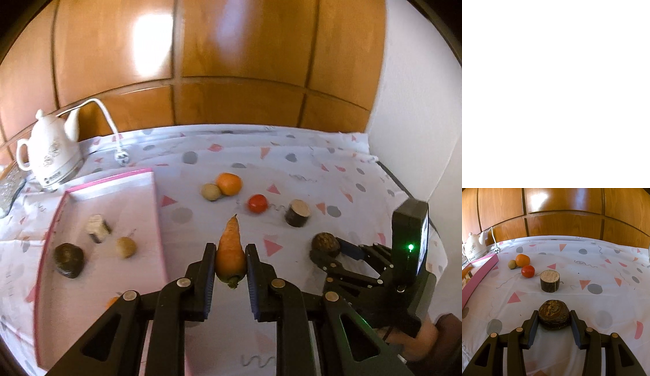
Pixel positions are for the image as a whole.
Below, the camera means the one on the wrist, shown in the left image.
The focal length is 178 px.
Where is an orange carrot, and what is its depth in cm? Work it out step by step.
Position in the image: (230, 252)
Endpoints: (216, 251), (243, 251)
Size in the image = 243 − 216 = 27 px
Actual size ≈ 1.7 cm
Distance = focal length × actual size / size in the image = 178 × 1.7 / 27 = 11.2 cm
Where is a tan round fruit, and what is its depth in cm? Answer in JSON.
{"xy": [125, 246], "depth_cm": 17.3}
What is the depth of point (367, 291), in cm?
11.1
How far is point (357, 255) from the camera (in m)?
0.19
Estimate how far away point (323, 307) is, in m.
0.06
